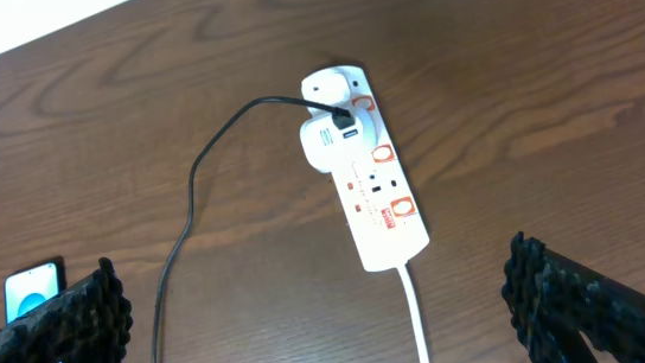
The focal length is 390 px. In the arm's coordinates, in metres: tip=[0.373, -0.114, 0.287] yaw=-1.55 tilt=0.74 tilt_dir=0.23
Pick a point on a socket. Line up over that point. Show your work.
Socket: pixel (368, 188)
Going straight down, the gripper lands at: (361, 272)
Error right in the picture ≈ 0.011 m
Error up in the picture ≈ 0.077 m
Picture right, in the arm's axes = (cos(yaw), sin(yaw)) = (cos(-1.55), sin(-1.55)) = (0.021, -1.000)
Picture up, in the arm's axes = (-sin(yaw), cos(yaw)) = (1.000, 0.021)
Move = error right * picture right + error up * picture up = 0.011 * (0.021, -1.000) + 0.077 * (1.000, 0.021) = (0.077, -0.009) m
Goal = tip + move = (0.373, -0.114) + (0.077, -0.009) = (0.450, -0.123) m
Length of the move = sqrt(0.077^2 + (-0.009)^2) = 0.078 m
Lined up to begin with (within 0.02 m)? 0.078 >= 0.02, so no
